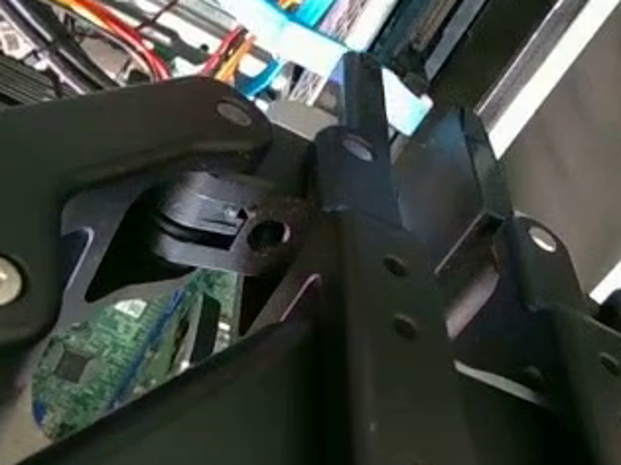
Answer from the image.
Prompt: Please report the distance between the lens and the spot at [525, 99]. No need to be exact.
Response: Its depth is about 0.17 metres.

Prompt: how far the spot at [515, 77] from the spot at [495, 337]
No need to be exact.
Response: About 0.08 metres, straight-line.

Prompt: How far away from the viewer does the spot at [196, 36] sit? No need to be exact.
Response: 0.33 metres, roughly.

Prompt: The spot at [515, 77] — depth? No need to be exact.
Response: Maybe 0.17 metres.

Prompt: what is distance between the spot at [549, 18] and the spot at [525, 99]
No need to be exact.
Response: Looks like 0.02 metres.

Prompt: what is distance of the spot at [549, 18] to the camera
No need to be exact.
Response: That's 0.16 metres.

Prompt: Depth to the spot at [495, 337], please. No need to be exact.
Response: 0.11 metres from the camera.

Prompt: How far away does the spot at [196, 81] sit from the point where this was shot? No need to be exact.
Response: 0.11 metres, roughly.

